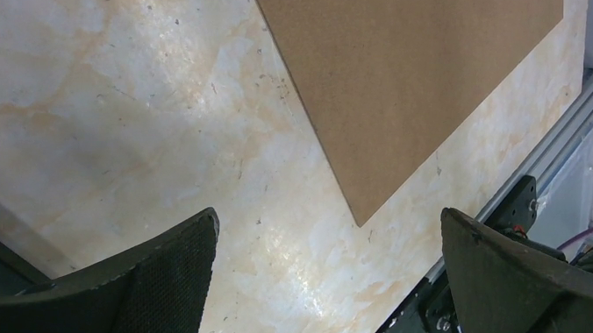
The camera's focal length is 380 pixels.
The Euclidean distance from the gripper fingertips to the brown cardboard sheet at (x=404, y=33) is 13.5 centimetres.
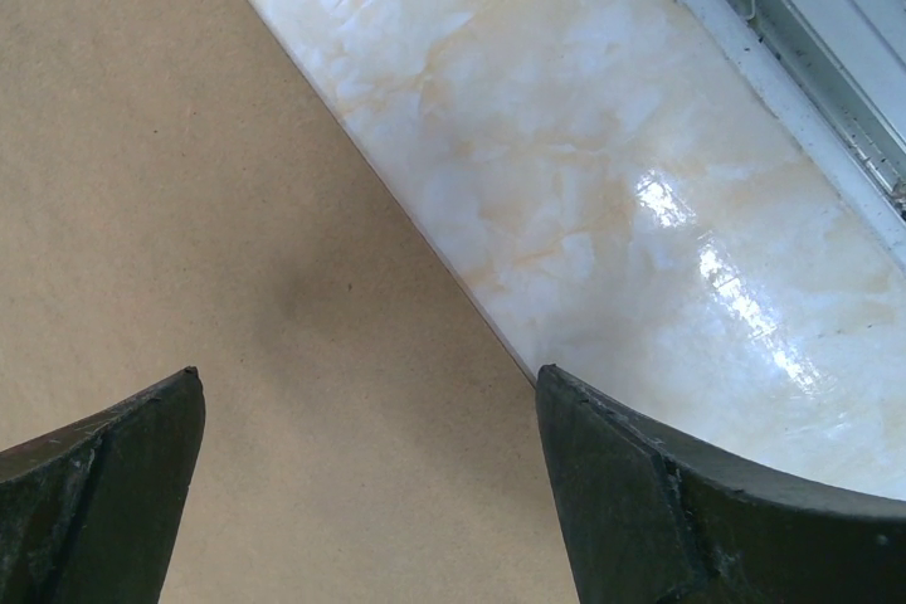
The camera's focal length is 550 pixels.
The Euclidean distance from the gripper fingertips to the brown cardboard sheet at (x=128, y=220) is 10.1 centimetres.
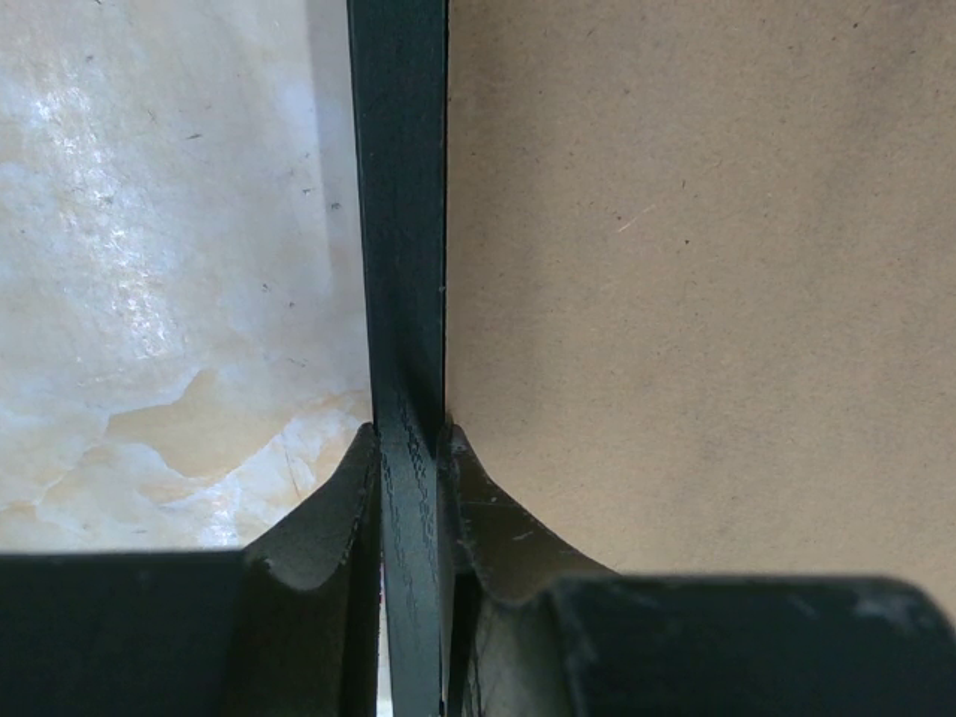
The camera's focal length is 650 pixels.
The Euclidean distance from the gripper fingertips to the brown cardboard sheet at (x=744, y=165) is 8.9 centimetres.
